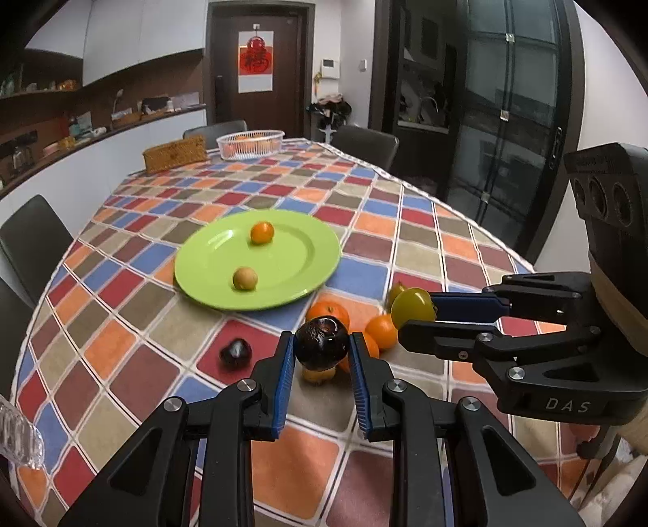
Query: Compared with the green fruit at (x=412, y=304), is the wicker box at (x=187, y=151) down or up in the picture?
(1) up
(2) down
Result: (1)
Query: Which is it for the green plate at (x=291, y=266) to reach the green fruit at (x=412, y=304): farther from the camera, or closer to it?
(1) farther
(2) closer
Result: (2)
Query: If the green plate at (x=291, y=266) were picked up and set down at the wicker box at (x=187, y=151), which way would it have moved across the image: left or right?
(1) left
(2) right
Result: (1)
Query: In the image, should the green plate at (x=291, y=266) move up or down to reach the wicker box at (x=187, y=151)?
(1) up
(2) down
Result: (1)
